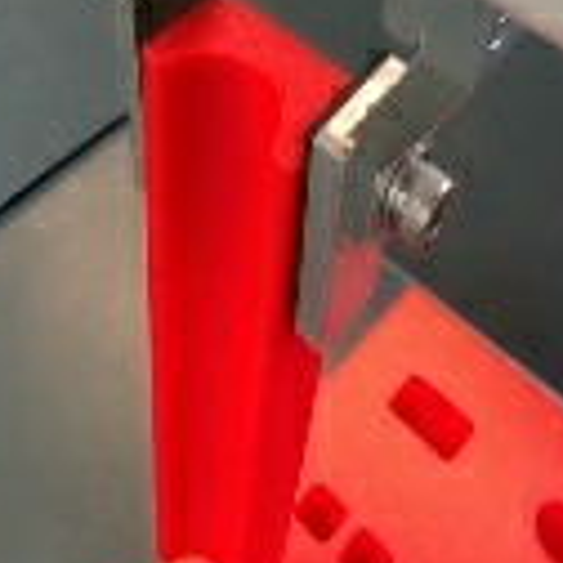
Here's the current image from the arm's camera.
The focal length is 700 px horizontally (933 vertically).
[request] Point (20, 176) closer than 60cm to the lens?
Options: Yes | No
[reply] Yes
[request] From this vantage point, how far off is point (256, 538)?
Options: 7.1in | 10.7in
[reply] 7.1in
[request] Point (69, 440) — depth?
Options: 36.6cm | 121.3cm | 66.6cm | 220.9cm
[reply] 36.6cm
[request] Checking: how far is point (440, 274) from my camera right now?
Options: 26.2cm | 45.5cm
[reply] 45.5cm
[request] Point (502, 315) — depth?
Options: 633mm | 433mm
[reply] 433mm
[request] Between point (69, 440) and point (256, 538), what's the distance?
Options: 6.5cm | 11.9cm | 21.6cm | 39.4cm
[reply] 21.6cm
